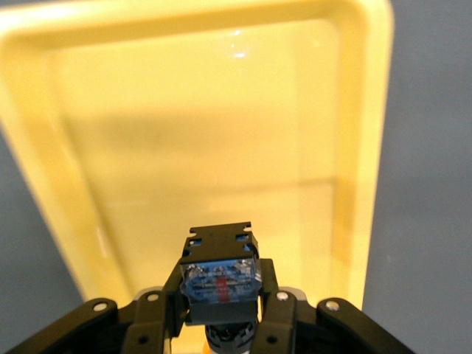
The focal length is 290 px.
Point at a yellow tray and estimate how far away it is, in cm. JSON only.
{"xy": [159, 118], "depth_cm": 22.6}
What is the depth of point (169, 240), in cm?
27.6
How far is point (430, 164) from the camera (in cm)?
24.1
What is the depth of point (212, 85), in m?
0.215
